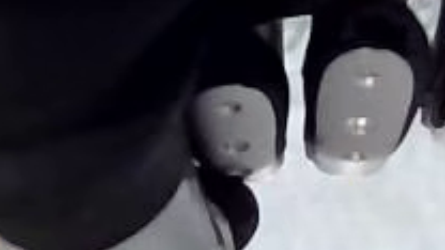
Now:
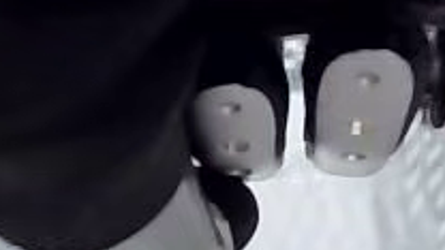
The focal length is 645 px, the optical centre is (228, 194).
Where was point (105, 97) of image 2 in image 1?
on the gripper
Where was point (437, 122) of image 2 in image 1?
on the gripper
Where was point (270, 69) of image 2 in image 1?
on the gripper
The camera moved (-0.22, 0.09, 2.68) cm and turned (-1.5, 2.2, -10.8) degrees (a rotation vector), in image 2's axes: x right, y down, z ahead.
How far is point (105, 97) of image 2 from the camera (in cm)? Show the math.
In image 1: it moves with the camera, so can't triangulate
Depth ≈ 6.2 cm
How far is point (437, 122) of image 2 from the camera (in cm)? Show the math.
In image 1: it moves with the camera, so can't triangulate
Depth ≈ 9.5 cm
